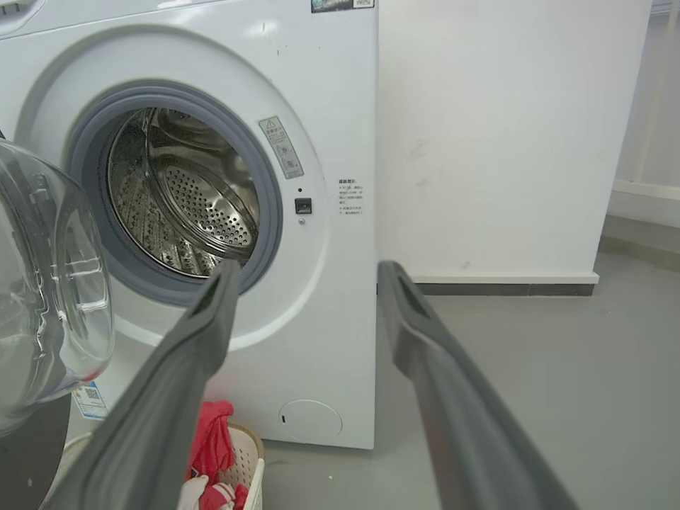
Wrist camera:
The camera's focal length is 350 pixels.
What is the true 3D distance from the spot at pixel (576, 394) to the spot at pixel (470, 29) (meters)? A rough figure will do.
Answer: 0.88 m
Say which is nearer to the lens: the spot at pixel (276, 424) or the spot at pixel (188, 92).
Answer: the spot at pixel (188, 92)
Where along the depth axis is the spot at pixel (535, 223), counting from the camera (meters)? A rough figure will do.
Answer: 1.06 m
